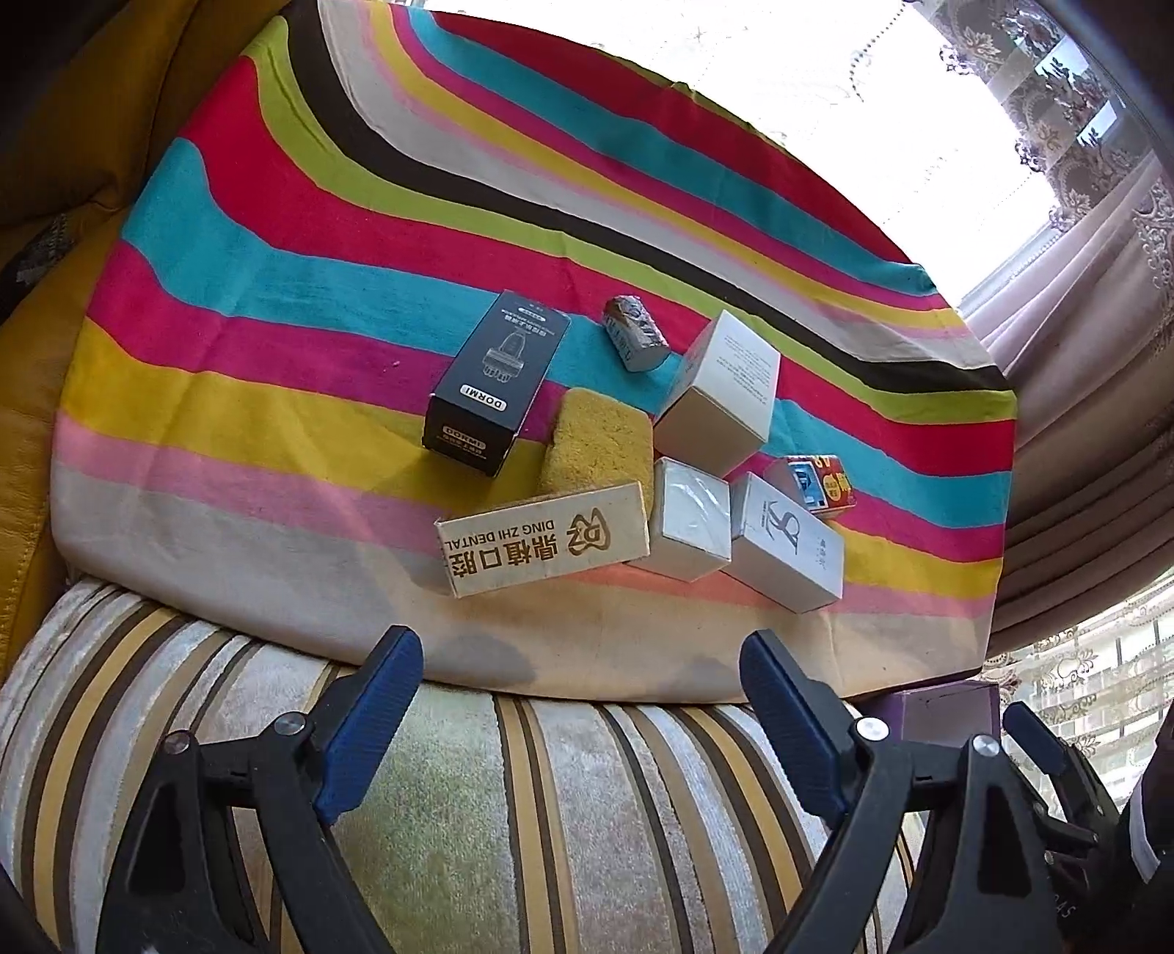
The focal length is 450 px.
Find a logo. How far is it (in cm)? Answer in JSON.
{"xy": [789, 544], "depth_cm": 21.6}
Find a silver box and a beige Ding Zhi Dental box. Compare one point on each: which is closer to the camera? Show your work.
Silver box: at (690, 525), depth ~ 19.5 cm
Beige Ding Zhi Dental box: at (544, 540), depth ~ 16.7 cm
Depths: 16.7 < 19.5
Closer to the camera: beige Ding Zhi Dental box
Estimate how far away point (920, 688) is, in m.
0.27
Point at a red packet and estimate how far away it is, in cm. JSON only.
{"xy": [811, 481], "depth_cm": 25.7}
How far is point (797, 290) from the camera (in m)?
0.48
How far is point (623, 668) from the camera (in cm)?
19.1
